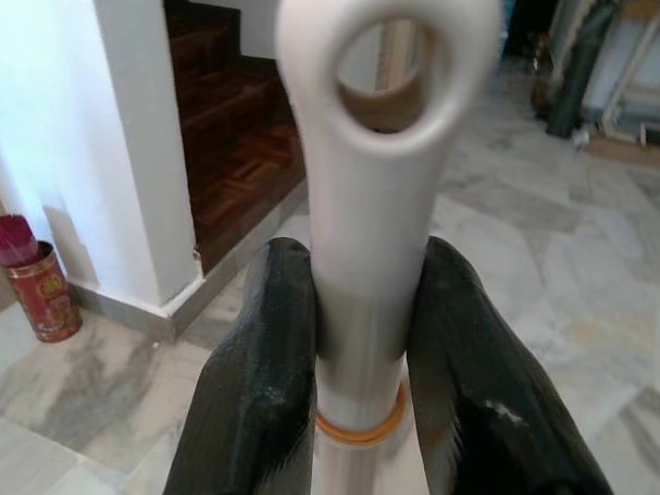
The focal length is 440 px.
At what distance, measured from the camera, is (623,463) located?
0.869 m

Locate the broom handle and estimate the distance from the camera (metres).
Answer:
(380, 187), 0.062 metres

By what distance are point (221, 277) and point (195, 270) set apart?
0.116m

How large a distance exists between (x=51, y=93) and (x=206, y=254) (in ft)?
1.513

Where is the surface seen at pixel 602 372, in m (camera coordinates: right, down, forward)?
(0.639, 0.293, 1.047)

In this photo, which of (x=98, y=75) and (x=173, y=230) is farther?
(x=173, y=230)

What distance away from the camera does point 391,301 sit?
7.8 cm

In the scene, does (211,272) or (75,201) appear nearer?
(75,201)

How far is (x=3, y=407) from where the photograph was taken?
888mm

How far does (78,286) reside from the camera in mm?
1052

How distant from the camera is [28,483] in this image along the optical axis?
784 millimetres

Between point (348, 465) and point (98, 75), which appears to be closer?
point (348, 465)

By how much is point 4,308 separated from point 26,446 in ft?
1.364

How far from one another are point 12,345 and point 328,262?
1199 millimetres

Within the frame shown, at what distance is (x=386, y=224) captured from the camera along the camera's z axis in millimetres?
66

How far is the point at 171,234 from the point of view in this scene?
0.938 metres

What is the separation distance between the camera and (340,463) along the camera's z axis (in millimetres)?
115

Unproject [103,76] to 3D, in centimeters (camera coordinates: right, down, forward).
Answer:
(-36.3, -27.4, 70.6)
